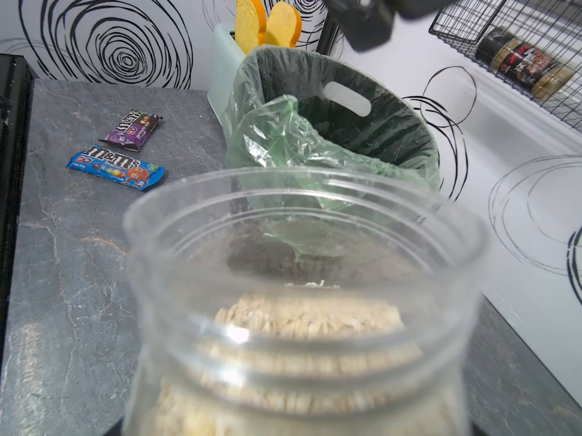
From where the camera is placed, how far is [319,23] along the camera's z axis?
2.407ft

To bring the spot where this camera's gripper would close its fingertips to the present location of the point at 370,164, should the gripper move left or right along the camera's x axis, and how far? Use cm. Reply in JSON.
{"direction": "right", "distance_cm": 5.3}

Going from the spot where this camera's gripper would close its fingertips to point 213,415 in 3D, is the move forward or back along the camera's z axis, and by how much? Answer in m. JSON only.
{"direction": "back", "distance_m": 0.025}

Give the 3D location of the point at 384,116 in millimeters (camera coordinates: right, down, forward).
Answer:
(115, -116, 299)

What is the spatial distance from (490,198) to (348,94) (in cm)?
40.3

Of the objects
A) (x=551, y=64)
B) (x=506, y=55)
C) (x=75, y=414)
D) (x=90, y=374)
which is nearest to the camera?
(x=75, y=414)

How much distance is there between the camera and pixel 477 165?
51.3 cm

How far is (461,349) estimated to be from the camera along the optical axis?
39.2 cm

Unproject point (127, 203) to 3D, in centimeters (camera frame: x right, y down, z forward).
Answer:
(-25.3, -2.1, 38.1)

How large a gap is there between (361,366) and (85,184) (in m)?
0.46

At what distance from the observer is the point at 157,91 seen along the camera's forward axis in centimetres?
57.7

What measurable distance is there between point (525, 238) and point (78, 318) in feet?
2.36

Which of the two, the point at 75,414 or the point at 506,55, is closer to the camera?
the point at 75,414

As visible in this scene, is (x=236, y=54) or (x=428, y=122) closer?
(x=236, y=54)

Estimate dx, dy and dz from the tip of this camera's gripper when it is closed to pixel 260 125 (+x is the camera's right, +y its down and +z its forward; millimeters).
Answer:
(-23, -112, 78)

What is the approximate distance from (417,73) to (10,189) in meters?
0.80

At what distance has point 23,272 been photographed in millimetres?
288

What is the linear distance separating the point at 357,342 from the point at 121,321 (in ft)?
0.92

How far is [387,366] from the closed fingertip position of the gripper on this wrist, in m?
0.09

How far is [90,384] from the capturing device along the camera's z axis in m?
0.25

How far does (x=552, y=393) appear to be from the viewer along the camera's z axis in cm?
40.9

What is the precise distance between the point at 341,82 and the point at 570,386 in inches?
25.06

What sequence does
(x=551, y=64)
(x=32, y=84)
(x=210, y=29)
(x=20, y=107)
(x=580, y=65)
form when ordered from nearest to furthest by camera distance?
(x=551, y=64) < (x=580, y=65) < (x=20, y=107) < (x=32, y=84) < (x=210, y=29)

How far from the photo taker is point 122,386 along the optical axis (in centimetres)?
25.4

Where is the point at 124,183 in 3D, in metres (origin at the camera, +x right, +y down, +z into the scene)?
(-0.264, -0.052, 0.391)

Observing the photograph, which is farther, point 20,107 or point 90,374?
point 20,107

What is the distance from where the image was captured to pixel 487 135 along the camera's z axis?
0.49 m
